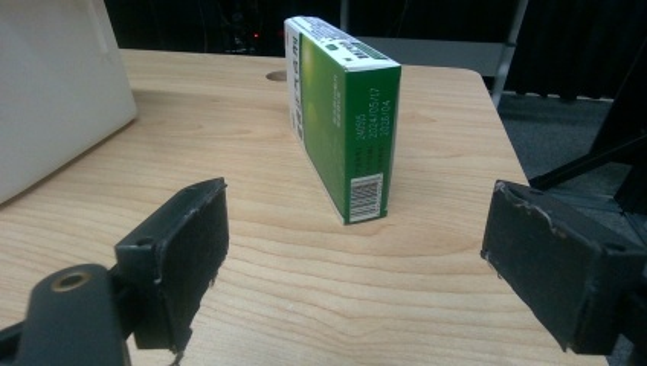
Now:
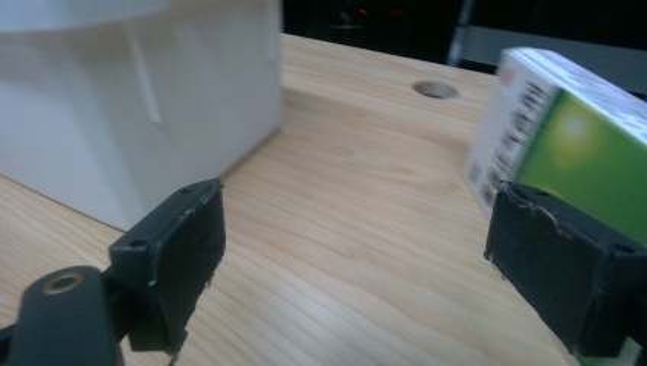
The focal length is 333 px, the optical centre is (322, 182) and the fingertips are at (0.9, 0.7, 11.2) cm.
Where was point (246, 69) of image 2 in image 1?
[79, 61]
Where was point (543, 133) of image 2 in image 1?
[301, 68]
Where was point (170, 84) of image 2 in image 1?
out of view
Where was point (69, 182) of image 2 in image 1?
out of view
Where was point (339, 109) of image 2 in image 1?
[196, 99]
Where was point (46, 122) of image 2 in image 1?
out of view
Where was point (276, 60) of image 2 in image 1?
[114, 55]
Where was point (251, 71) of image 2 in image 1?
[86, 63]
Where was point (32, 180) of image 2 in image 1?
out of view
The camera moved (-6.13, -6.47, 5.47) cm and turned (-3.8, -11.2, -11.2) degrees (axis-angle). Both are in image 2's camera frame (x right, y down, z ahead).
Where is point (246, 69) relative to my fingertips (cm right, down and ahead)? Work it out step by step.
Match in image 1: (79, 61)
Lens distortion: small
Corrected for the turn = (79, 61) rotated by (3.8, 11.2, 11.2) degrees = (188, 14)
Disparity in x = 188 - 246 = -58 px
Pixels from centre = 188 - 322 = -134 px
Depth = (focal length · move right - pixels from centre · move ahead) / disparity = (333 · (-6.13) - (-134) · 5.47) / (-58) = (-2041.29 - (-732.98)) / (-58) = -1308.31 / (-58) = 22.6 cm
Right of the camera = (x - centre x) · depth / focal length = (246 - 322) · 22.6 / 333 = -5.2 cm
Down from the camera = (y - centre y) · depth / focal length = (69 - 182) · 22.6 / 333 = -7.7 cm
From the fingertips = (right, down, depth) - fingertips = (-5.2, -7.7, 22.6) - (0.9, 0.7, 11.2) = (-6.1, -8.4, 11.4) cm
If I closed now, would that point be between the fingertips? no
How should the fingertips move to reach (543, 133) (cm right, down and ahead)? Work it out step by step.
Match in image 1: (301, 68)
Lens distortion: small
Corrected for the turn = (301, 68) rotated by (3.8, 11.2, 11.2) degrees = (392, 46)
Disparity in x = 392 - 543 = -151 px
Pixels from centre = 392 - 322 = 70 px
Depth = (focal length · move right - pixels from centre · move ahead) / disparity = (333 · (-6.13) - 70 · 5.47) / (-151) = (-2041.29 - 382.9) / (-151) = -2424.19 / (-151) = 16.1 cm
Right of the camera = (x - centre x) · depth / focal length = (543 - 322) · 16.1 / 333 = 10.7 cm
Down from the camera = (y - centre y) · depth / focal length = (133 - 182) · 16.1 / 333 = -2.4 cm
From the fingertips = (right, down, depth) - fingertips = (10.7, -2.4, 16.1) - (0.9, 0.7, 11.2) = (9.8, -3.1, 4.9) cm
If I closed now, would that point be between the fingertips? no
